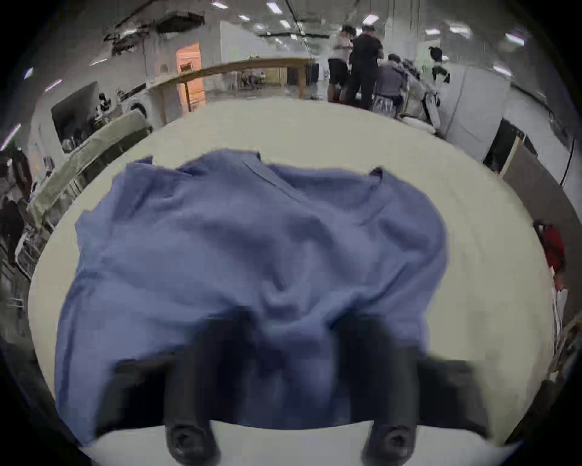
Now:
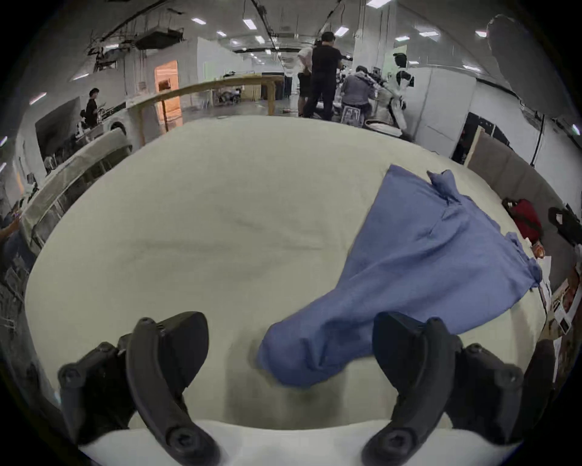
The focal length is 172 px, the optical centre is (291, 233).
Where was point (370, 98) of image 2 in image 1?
[402, 90]
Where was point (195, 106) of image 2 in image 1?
[220, 89]
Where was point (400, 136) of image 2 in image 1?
[435, 133]
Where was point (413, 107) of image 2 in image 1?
[447, 104]
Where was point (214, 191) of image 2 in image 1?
[259, 196]
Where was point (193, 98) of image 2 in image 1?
[217, 80]
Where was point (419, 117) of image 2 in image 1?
[452, 116]
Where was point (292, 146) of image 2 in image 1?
[347, 139]
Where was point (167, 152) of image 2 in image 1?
[190, 135]
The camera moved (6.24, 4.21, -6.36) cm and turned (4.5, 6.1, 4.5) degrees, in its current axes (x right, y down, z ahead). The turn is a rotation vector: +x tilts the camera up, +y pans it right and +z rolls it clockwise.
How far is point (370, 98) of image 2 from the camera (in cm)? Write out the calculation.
Same point in image 1: (402, 90)
Lens distortion: too large to triangulate
Depth: about 211.0 cm
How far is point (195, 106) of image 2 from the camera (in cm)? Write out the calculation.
Same point in image 1: (220, 89)
Lens distortion: too large to triangulate
Depth: about 452.2 cm
